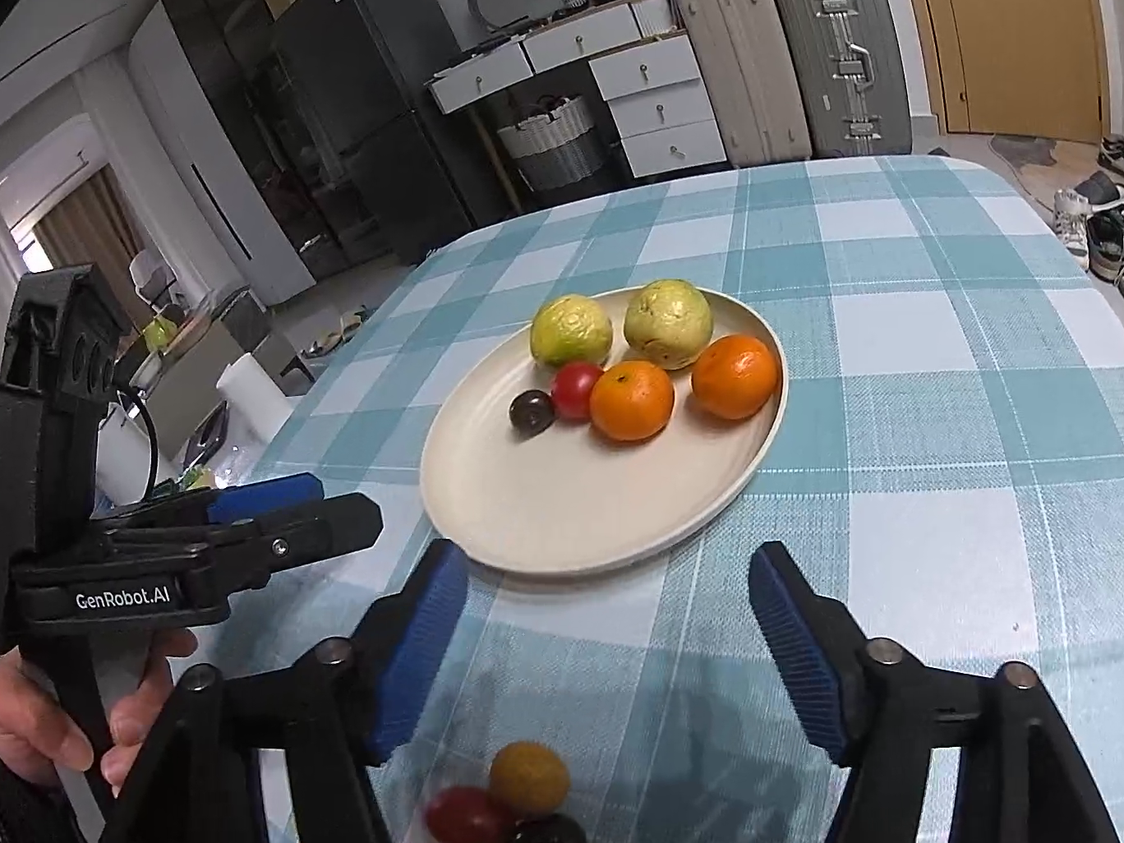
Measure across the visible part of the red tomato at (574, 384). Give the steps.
True size ~ 3.1 cm
Opposite edges: (565, 417), (582, 361)
Apparent size = sqrt((582 - 565)**2 + (417 - 361)**2) = 59 px
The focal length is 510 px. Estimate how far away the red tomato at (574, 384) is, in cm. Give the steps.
Depth = focal length * true size / apparent size = 510 * 3.1 / 59 = 26.8 cm
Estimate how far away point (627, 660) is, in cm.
17.9
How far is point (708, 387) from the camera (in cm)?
22.6
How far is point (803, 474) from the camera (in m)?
0.210
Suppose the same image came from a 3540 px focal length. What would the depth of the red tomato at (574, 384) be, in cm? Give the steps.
Depth = focal length * true size / apparent size = 3540 * 3.1 / 59 = 186.0 cm
